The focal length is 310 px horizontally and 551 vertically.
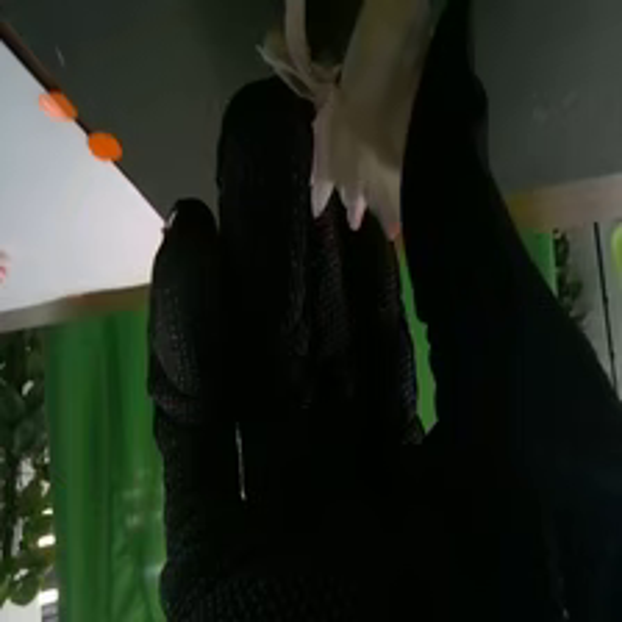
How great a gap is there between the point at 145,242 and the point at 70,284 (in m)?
0.101

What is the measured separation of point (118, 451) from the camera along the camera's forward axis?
3.972ft

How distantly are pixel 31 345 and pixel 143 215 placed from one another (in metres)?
2.649

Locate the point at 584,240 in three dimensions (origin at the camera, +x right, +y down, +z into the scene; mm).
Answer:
(1961, -281, 2256)

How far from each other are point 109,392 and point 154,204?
1.255m

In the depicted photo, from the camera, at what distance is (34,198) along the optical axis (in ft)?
0.579

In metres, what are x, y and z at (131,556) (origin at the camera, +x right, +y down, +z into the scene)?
(-0.692, 0.529, 1.182)

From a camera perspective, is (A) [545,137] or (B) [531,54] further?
(A) [545,137]

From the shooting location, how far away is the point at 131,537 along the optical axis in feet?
3.901

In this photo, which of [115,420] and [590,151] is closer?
[590,151]

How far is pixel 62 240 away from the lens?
22.0 cm

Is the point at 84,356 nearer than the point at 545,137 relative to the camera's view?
No

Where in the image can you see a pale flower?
(373, 129)

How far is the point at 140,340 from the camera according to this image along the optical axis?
1.254m

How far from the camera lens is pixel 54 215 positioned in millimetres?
193

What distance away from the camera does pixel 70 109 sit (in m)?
0.132

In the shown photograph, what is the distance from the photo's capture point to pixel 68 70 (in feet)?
0.388

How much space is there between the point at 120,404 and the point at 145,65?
4.363ft
